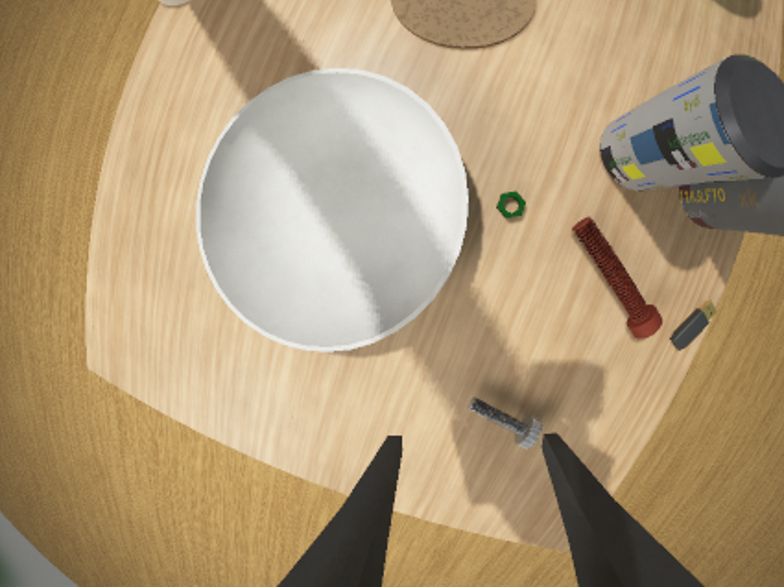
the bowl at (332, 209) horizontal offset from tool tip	left 8.8 cm
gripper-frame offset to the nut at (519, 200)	right 3.2 cm; up 11.2 cm; forward 9.3 cm
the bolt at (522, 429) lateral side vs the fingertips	right
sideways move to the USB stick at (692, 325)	right 17.3 cm
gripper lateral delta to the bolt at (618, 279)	right 9.9 cm
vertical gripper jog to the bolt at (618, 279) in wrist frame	up 6.6 cm
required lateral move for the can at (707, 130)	right
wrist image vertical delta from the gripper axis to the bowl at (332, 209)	up 10.7 cm
